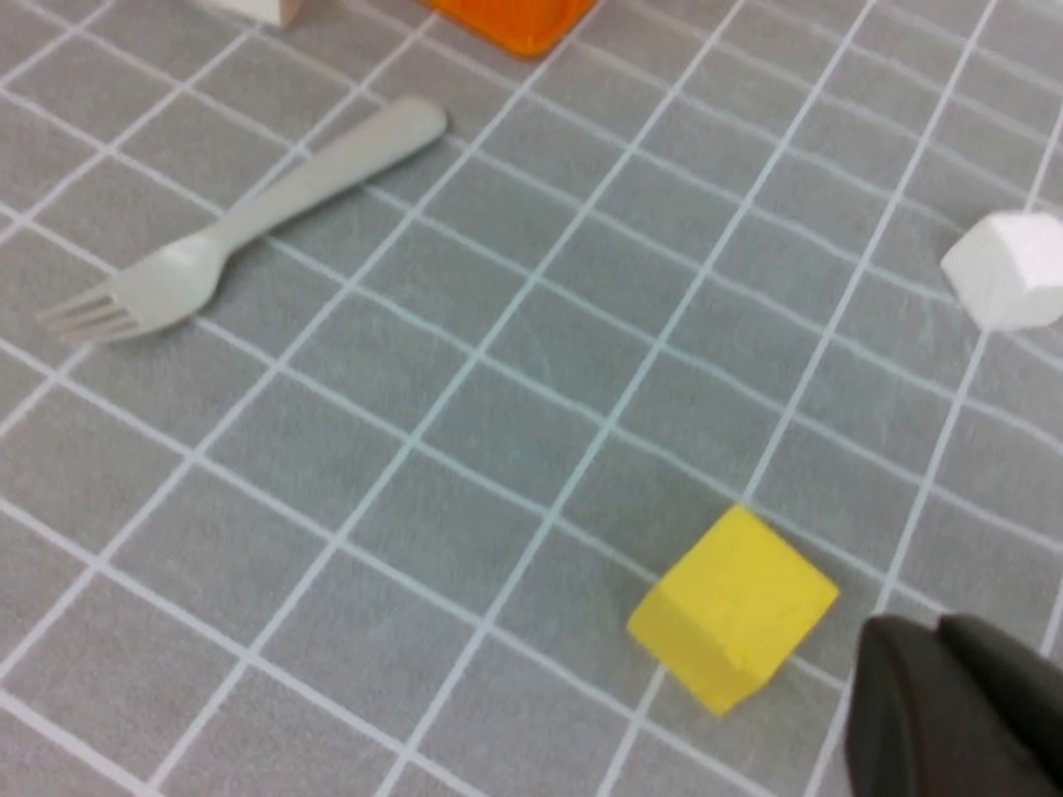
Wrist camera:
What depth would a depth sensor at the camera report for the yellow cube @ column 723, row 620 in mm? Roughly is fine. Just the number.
239
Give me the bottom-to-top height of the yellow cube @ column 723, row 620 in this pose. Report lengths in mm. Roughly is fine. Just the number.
34
